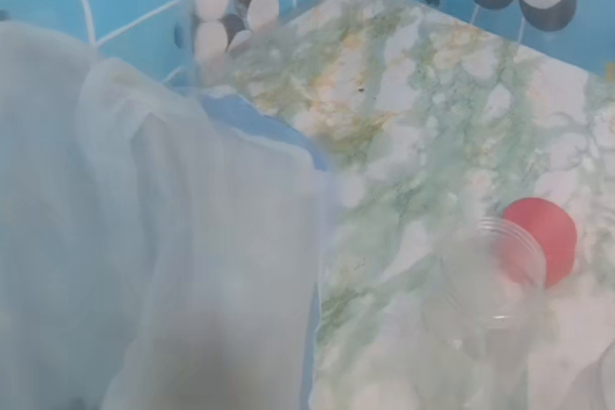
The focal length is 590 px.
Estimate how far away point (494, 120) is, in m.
0.620
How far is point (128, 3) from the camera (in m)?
0.576
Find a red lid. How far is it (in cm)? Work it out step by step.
Pixel: (534, 213)
Edge pixels: (525, 198), (571, 270)
Size in the image = sqrt((571 - 525)**2 + (270 - 198)**2) = 85 px
Real size ~ 7.4 cm
Depth = focal length * real size / size in the image = 590 * 7.4 / 85 = 51.4 cm
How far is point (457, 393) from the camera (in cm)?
41.7
